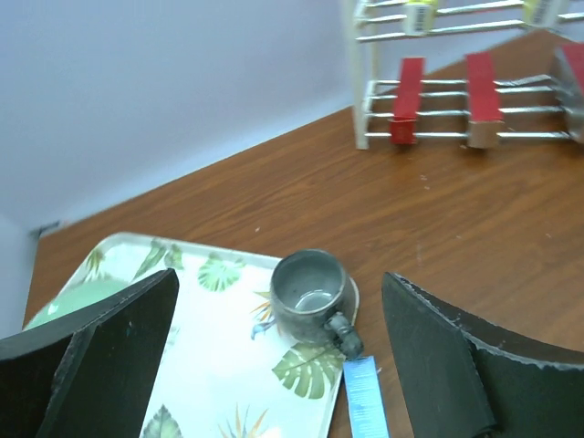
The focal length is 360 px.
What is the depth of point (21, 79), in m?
0.53
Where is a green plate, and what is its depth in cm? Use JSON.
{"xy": [76, 297], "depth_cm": 52.3}
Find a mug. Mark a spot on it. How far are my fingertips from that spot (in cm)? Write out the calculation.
Where the fingertips would meet: at (278, 280), depth ≈ 14.8 cm
Mug: at (311, 282), depth ≈ 44.2 cm
Ahead = object depth − fingertip depth = 44.2 − 14.8 = 29.4 cm
Right of the fingertips ≈ 2.5 cm
Down from the fingertips ≈ 5.1 cm
Straight-line distance = √(ahead² + right² + down²) = √(29.4² + 2.5² + 5.1²) = 29.9 cm
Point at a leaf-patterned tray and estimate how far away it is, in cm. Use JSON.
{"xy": [235, 379], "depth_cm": 41.2}
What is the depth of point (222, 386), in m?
0.41
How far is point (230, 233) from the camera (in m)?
0.57
